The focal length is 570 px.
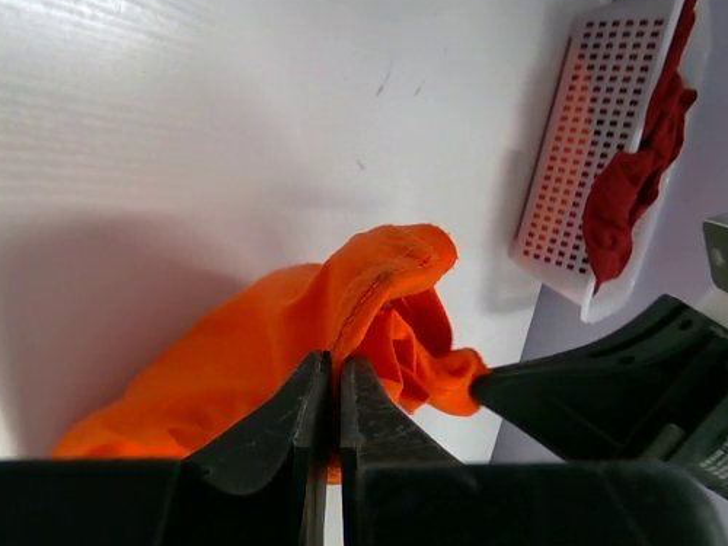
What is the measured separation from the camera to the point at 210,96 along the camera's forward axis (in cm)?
28.2

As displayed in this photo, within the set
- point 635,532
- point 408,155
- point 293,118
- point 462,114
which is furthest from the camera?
point 462,114

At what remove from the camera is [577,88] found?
0.596m

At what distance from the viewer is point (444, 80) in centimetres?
44.5

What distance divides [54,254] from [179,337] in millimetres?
84

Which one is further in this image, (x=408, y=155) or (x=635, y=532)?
(x=408, y=155)

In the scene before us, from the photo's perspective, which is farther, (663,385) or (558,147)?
(558,147)

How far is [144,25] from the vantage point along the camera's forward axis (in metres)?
0.246

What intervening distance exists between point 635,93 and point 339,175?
342 millimetres

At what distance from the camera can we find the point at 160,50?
25.5 cm

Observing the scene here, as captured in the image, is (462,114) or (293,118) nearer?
(293,118)

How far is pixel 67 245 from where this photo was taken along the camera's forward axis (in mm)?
244

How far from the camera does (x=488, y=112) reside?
51.8 cm

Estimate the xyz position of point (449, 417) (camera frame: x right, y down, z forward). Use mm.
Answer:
(99, 167, 654)

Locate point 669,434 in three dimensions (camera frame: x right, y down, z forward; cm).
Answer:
(14.8, 7.8, 27.1)

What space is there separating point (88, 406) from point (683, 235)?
74.7cm

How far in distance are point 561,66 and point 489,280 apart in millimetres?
239

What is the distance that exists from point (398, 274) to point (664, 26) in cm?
48.7

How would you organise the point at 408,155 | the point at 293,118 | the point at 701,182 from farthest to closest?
the point at 701,182 > the point at 408,155 > the point at 293,118

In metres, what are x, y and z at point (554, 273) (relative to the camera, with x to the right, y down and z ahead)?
(0.202, 0.000, 0.606)

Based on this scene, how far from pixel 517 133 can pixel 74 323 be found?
0.460 metres

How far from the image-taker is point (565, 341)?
2.723ft

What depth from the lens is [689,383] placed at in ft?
0.899
